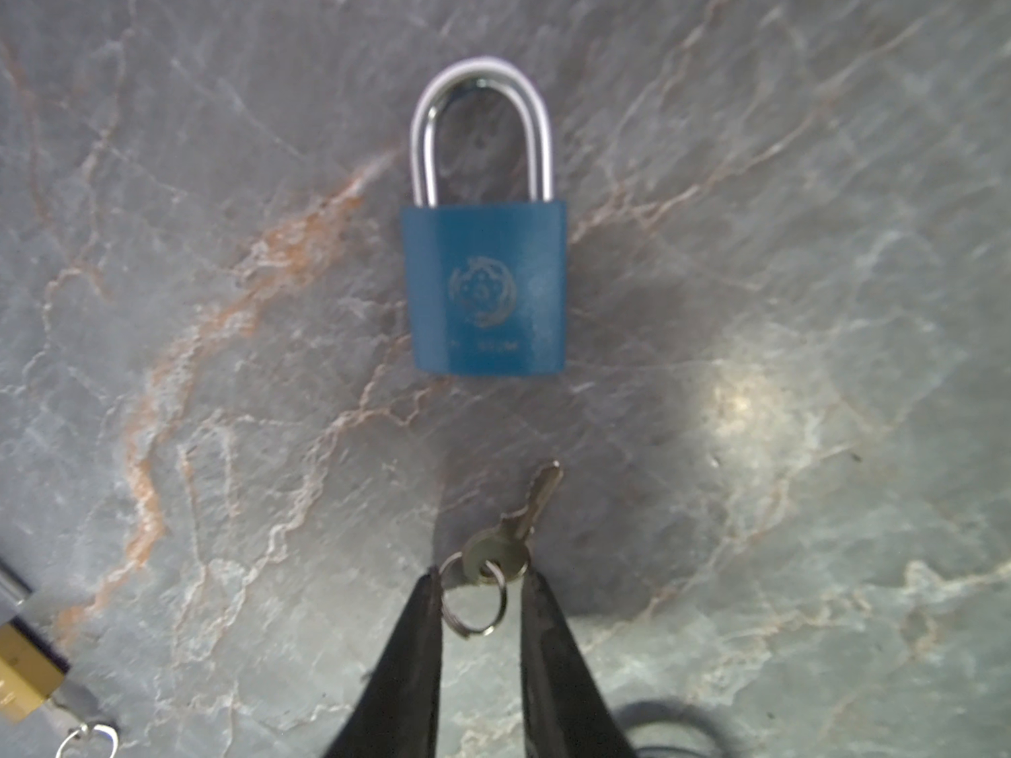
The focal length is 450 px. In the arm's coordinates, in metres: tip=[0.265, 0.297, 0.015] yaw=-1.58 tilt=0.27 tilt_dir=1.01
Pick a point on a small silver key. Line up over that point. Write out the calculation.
Small silver key: at (502, 546)
Spot straight below the gripper: (478, 584)
Error right in the image ≈ 0.005 m
Error up in the image ≈ 0.011 m
Image right, in the arm's axes = (cos(yaw), sin(yaw)) = (cos(-1.58), sin(-1.58)) = (-0.009, -1.000)
Image up, in the arm's axes = (-sin(yaw), cos(yaw)) = (1.000, -0.009)
Move = error right × image right + error up × image up = 0.005 × (-0.009, -1.000) + 0.011 × (1.000, -0.009) = (0.011, -0.005) m
Target = tip + move = (0.265, 0.297) + (0.011, -0.005) = (0.276, 0.292) m
Distance to move = √(0.011² + (-0.005)²) = 0.012 m
Already lined up (within 0.02 m)? 0.012 < 0.02, so yes
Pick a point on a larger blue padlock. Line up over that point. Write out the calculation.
Larger blue padlock: at (483, 255)
Spot straight below the gripper: (478, 584)
Error right in the image ≈ 0.003 m
Error up in the image ≈ 0.068 m
Image right, in the arm's axes = (cos(yaw), sin(yaw)) = (cos(-1.58), sin(-1.58)) = (-0.009, -1.000)
Image up, in the arm's axes = (-sin(yaw), cos(yaw)) = (1.000, -0.009)
Move = error right × image right + error up × image up = 0.003 × (-0.009, -1.000) + 0.068 × (1.000, -0.009) = (0.068, -0.004) m
Target = tip + move = (0.265, 0.297) + (0.068, -0.004) = (0.333, 0.293) m
Distance to move = √(0.068² + (-0.004)²) = 0.068 m
Already lined up (within 0.02 m)? 0.068 ≥ 0.02, so no
